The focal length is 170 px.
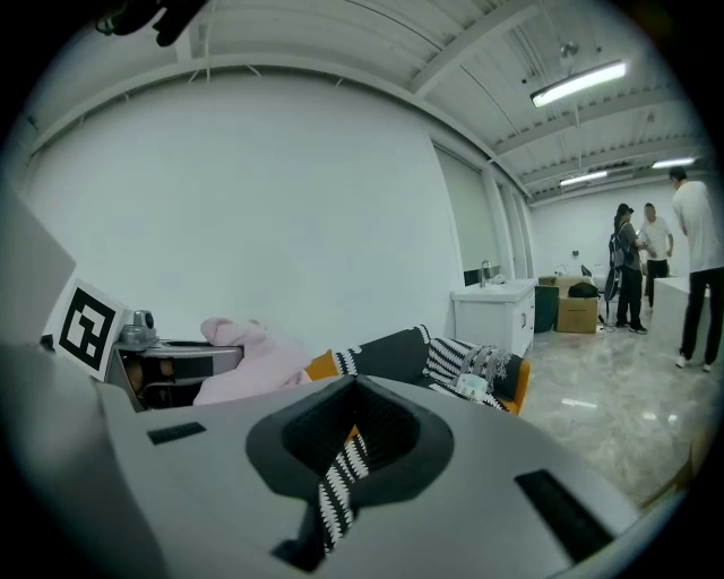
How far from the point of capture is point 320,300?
818 mm

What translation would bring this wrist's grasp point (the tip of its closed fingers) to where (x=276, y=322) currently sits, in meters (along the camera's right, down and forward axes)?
(-0.379, 0.083, 0.622)

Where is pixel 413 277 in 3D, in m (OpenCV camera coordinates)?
(0.328, -0.097, 1.070)

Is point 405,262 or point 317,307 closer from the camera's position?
point 317,307

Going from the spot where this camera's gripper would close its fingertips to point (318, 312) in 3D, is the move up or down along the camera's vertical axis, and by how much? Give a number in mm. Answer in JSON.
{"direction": "down", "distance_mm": 43}

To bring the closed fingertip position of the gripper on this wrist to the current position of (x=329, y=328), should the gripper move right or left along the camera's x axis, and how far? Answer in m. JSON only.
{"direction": "left", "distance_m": 0.152}

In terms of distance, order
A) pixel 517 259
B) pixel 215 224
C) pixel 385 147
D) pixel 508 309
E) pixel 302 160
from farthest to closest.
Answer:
pixel 517 259, pixel 385 147, pixel 508 309, pixel 302 160, pixel 215 224

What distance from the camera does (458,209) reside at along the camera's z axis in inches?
62.15

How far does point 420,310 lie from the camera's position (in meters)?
1.088

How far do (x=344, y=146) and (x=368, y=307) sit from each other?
3.305 ft

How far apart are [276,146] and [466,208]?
75.16 inches

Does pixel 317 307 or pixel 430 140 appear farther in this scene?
pixel 430 140

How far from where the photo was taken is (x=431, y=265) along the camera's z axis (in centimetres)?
114.6

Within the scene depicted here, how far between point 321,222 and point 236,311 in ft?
1.913

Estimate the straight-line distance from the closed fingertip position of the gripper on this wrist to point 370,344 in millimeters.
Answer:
818

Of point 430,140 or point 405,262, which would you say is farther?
point 430,140

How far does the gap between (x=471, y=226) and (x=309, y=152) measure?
1.755 meters

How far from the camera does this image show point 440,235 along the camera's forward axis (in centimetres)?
120.7

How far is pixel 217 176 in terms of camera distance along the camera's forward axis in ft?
1.960

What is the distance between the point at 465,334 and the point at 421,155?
4.901 feet

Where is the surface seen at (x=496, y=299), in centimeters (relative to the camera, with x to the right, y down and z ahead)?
(84.1, 4.0, 92.4)

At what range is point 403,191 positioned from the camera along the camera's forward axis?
41.98 inches

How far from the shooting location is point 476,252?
5.547 feet

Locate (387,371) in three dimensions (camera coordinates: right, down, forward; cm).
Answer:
(13.5, 41.6, 85.9)

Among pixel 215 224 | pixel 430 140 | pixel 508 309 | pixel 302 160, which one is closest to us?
pixel 215 224

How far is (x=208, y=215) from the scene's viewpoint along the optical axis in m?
0.594

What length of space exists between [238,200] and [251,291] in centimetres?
43.8
